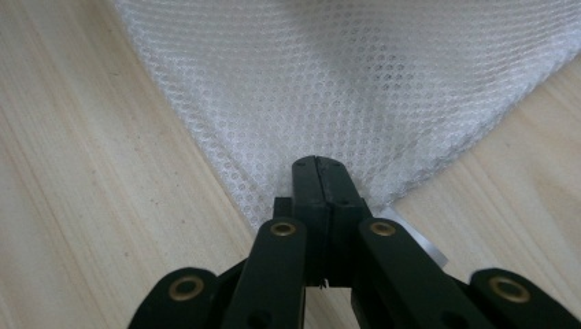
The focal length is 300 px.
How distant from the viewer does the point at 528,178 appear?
0.114 meters

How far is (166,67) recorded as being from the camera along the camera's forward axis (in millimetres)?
110

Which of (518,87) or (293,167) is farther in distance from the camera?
(518,87)

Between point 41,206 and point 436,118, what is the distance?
152 millimetres

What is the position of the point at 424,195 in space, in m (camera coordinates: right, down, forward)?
(0.051, 0.012, 0.113)

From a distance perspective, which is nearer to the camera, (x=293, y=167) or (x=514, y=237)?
(x=293, y=167)

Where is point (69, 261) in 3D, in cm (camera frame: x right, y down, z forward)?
(-8.3, 3.7, 11.2)

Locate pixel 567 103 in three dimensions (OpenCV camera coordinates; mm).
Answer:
(112, -24, 119)

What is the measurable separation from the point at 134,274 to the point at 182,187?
0.036 metres

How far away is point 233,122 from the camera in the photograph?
0.335 feet

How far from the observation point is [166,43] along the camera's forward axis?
11.1cm

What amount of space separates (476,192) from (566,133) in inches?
1.75

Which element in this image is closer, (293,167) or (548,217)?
(293,167)

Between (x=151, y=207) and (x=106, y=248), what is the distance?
2.2cm

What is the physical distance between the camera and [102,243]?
113 mm

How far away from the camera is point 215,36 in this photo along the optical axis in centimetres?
10.8

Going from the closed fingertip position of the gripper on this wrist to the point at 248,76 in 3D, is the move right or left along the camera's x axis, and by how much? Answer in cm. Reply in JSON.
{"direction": "left", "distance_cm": 2.3}

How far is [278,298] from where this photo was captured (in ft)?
0.157

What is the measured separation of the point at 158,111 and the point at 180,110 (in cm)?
1.3

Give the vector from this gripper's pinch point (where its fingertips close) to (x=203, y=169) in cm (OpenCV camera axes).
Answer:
(-4.3, -0.5, 0.5)

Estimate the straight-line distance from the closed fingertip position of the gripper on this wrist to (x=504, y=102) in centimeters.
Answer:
8.2

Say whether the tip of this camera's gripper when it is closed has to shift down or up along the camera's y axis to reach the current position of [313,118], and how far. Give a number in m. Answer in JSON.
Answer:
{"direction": "up", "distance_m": 0.022}

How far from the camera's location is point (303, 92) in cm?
10.5

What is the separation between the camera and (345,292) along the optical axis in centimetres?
10.7

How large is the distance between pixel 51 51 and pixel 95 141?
48 mm
